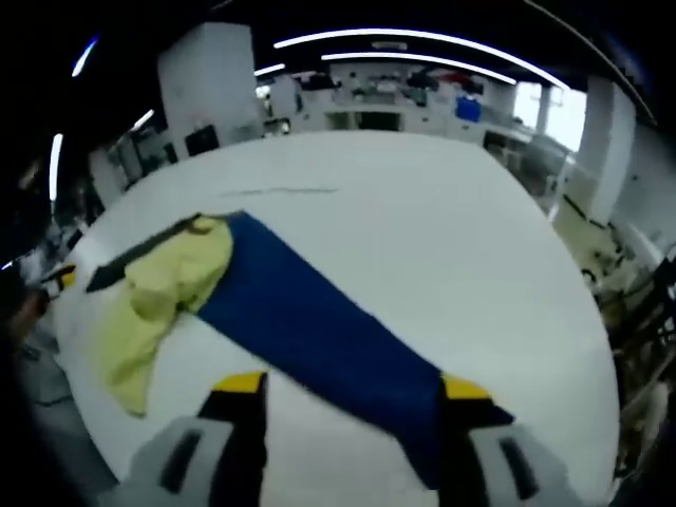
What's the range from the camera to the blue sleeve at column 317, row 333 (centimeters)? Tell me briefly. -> 19.1 centimetres or so.
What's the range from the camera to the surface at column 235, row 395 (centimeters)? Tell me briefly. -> 7.6 centimetres or so.
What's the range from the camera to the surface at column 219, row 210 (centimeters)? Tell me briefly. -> 38.5 centimetres or so.
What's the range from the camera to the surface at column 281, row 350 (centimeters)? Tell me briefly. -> 18.1 centimetres or so.
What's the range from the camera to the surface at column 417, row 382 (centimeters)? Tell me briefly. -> 15.1 centimetres or so.
